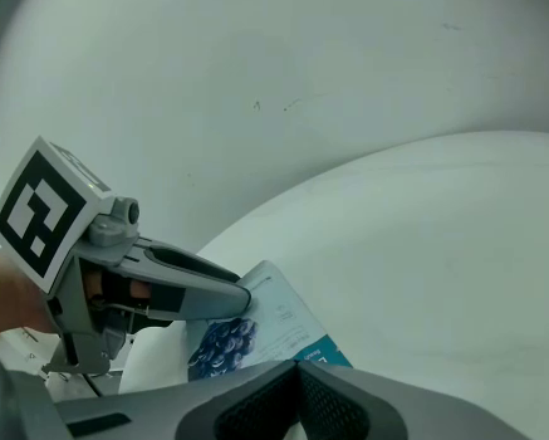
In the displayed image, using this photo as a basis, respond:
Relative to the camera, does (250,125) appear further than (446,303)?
Yes

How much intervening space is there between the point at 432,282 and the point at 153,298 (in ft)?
0.63

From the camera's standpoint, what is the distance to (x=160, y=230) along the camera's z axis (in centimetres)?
59.8

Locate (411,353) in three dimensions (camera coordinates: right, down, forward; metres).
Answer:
(0.073, 0.068, 0.069)

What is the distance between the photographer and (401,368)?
0.07m

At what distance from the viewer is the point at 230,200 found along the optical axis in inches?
21.62

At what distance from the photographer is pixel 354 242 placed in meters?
0.18

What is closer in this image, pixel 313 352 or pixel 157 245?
pixel 313 352

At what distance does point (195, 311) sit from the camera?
0.13 m

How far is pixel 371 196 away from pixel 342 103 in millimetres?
313

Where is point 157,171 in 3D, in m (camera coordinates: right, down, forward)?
(-0.335, -0.150, 0.528)

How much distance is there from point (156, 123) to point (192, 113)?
11.0 cm

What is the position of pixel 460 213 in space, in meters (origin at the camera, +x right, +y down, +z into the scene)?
(0.183, -0.018, 0.142)

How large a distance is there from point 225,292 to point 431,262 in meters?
0.16

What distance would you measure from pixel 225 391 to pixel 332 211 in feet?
0.80

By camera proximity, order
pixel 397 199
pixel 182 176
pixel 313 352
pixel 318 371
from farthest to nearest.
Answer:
pixel 182 176 > pixel 397 199 > pixel 313 352 > pixel 318 371

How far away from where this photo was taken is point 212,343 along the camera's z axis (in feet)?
0.46

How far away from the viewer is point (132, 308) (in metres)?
0.11

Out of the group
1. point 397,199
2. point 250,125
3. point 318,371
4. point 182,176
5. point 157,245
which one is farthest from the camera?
point 182,176

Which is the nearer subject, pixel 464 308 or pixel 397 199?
pixel 464 308

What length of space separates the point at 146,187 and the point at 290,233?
516 mm

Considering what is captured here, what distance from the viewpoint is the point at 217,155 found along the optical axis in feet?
1.66

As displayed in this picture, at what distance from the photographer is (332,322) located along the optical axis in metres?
0.11
